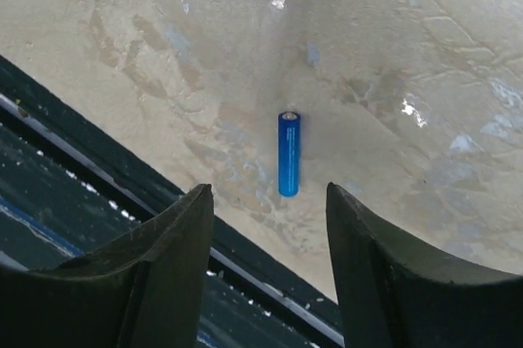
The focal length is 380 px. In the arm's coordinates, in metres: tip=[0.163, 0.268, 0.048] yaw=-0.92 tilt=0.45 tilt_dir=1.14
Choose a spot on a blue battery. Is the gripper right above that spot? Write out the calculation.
Blue battery: pixel (289, 121)
Spot straight below the gripper: (286, 148)
Error right in the picture ≈ 0.001 m
Error up in the picture ≈ 0.014 m
Picture right, in the arm's axes = (cos(yaw), sin(yaw)) = (cos(-0.92), sin(-0.92)) = (0.606, -0.796)
Picture up, in the arm's axes = (-sin(yaw), cos(yaw)) = (0.796, 0.606)
Move = error right × picture right + error up × picture up = 0.001 × (0.606, -0.796) + 0.014 × (0.796, 0.606) = (0.012, 0.008) m
Goal = tip + move = (0.163, 0.268) + (0.012, 0.008) = (0.175, 0.276) m
Distance to move = √(0.012² + 0.008²) = 0.014 m
Lined up (within 0.02 m)? 0.014 < 0.02, so yes
